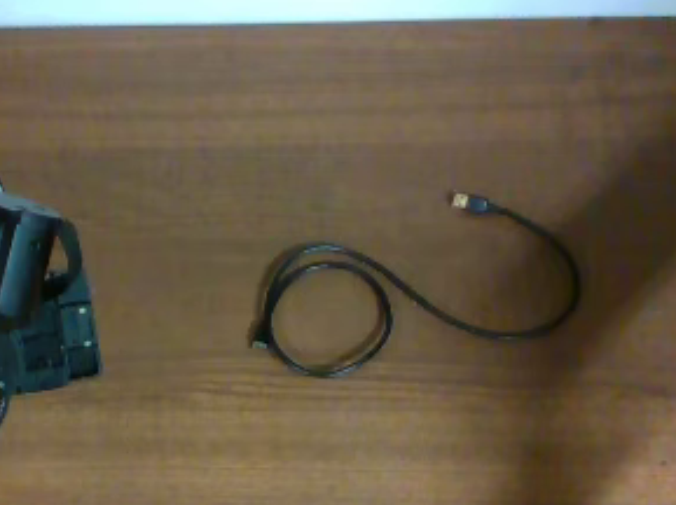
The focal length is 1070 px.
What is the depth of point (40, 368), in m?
0.629
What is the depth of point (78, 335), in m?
0.647
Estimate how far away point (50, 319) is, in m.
0.623
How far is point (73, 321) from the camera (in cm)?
64.5
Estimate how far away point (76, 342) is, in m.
0.648
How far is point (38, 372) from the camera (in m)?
0.630
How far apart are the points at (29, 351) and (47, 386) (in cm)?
2.4
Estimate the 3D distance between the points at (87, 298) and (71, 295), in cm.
1.0
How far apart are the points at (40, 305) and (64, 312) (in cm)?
2.5
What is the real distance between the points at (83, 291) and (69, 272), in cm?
1.4
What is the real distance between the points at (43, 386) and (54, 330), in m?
0.035
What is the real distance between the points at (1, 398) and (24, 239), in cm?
7.6
